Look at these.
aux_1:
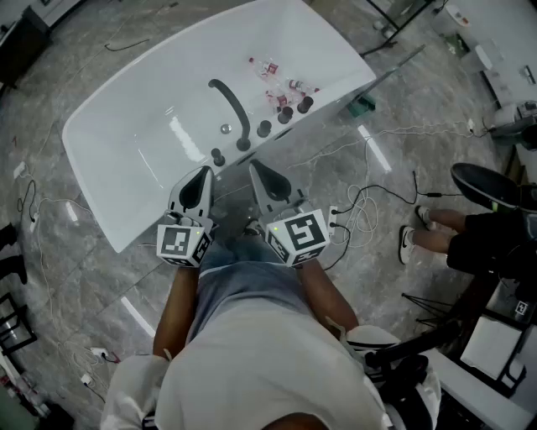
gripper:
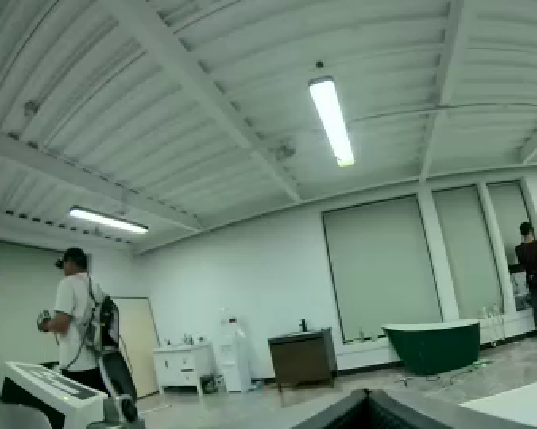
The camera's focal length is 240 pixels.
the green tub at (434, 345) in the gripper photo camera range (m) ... 2.3
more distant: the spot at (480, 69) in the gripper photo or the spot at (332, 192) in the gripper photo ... spot at (332, 192) in the gripper photo
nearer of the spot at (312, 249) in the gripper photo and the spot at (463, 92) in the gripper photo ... spot at (463, 92) in the gripper photo
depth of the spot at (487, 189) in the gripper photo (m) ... 3.2
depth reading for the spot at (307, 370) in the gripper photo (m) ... 3.4
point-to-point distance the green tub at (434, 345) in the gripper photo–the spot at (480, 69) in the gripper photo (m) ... 3.7
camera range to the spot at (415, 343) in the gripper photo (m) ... 2.5
